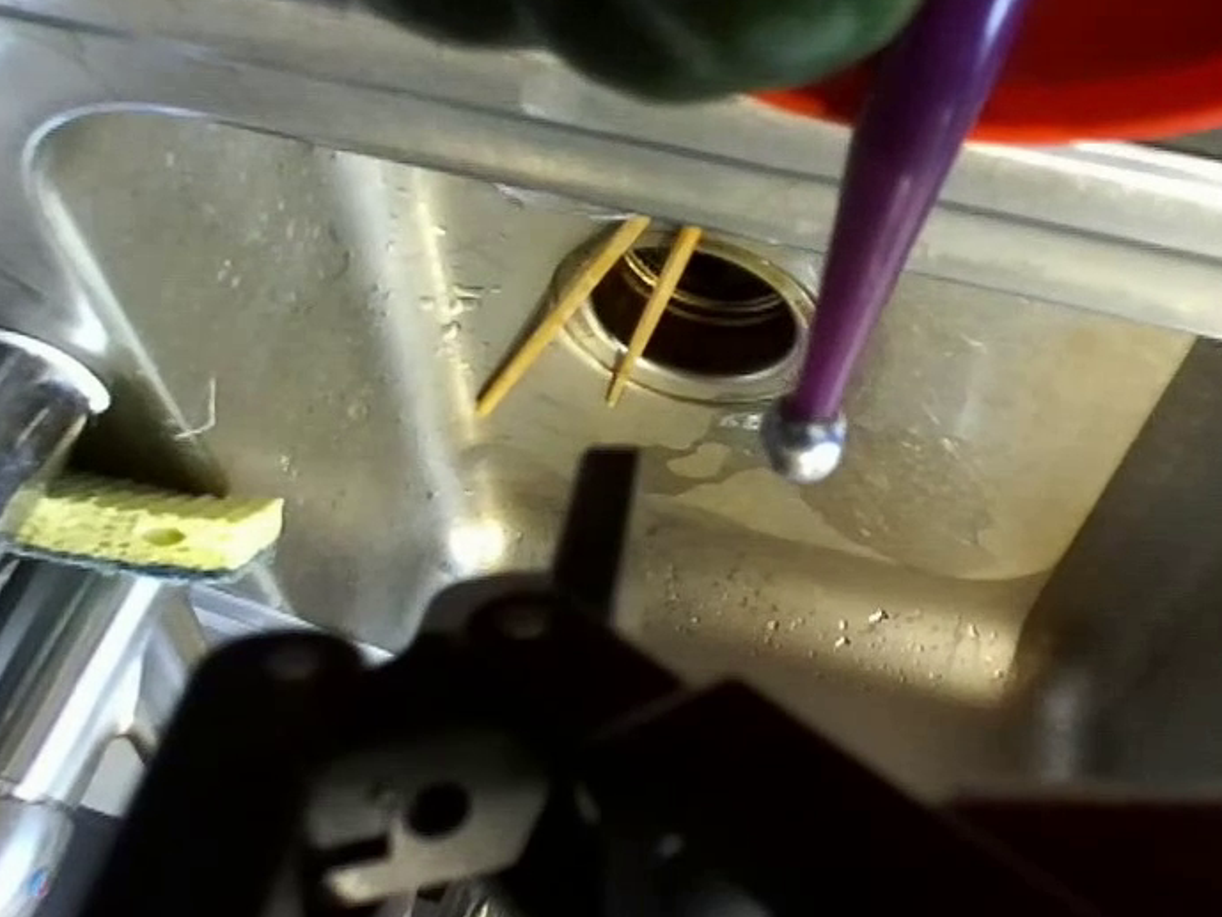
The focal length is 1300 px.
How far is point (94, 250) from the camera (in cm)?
33.8
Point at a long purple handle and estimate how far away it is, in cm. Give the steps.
Position in the image: (942, 62)
Edges: (870, 87), (967, 132)
Apparent size = √((967 − 870)² + (132 − 87)²) = 107 px
Physical size ≈ 1.2 cm
Depth = focal length × physical size / apparent size = 1300 × 1.2 / 107 = 14.6 cm
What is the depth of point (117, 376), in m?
0.382
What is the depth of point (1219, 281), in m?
0.243
